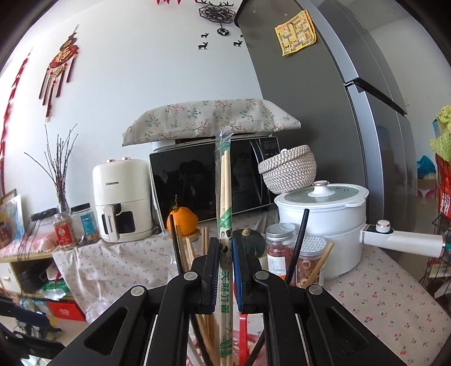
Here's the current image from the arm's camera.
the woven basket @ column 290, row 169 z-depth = 408 millimetres
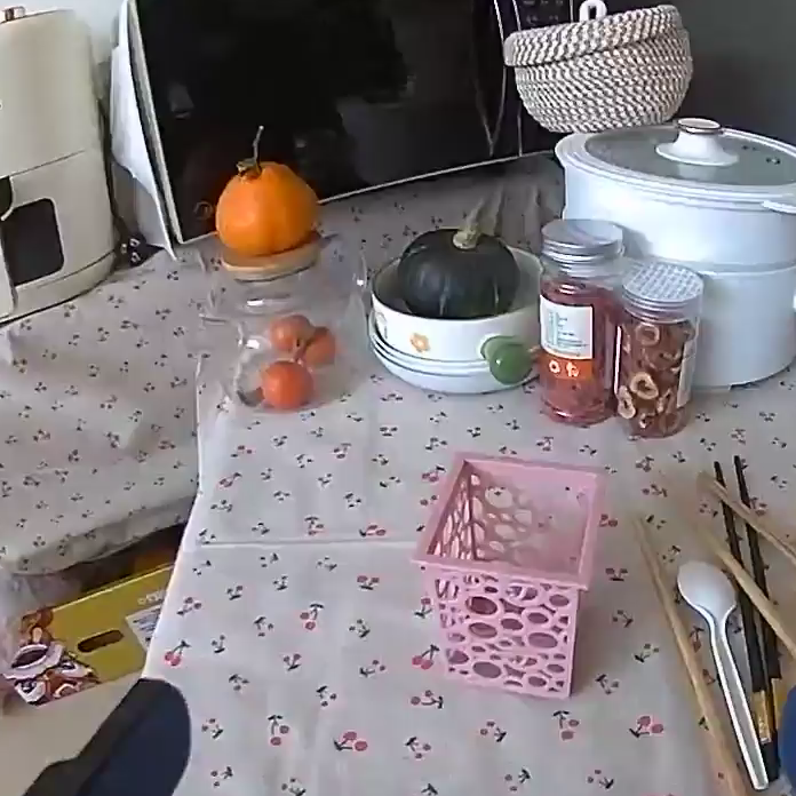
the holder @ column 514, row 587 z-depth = 301 millimetres
